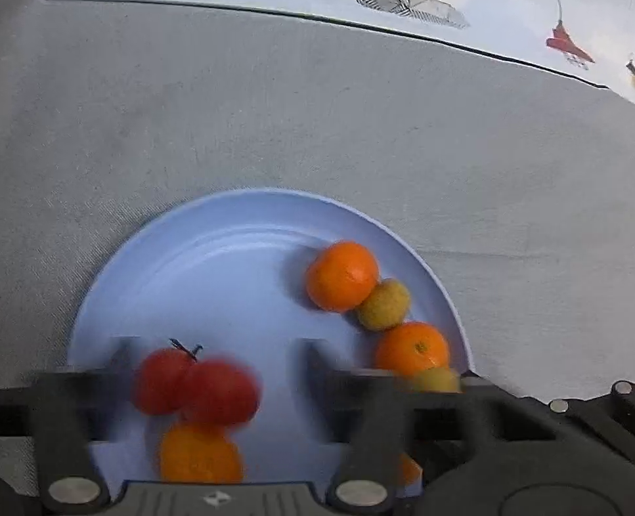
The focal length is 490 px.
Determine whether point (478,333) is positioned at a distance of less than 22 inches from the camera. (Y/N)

Y

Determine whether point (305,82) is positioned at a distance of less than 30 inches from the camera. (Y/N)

Y

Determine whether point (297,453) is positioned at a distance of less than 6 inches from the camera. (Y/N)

N

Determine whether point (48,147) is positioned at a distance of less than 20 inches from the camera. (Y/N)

Y

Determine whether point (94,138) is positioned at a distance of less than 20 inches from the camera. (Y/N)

Y

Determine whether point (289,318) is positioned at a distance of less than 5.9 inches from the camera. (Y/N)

N

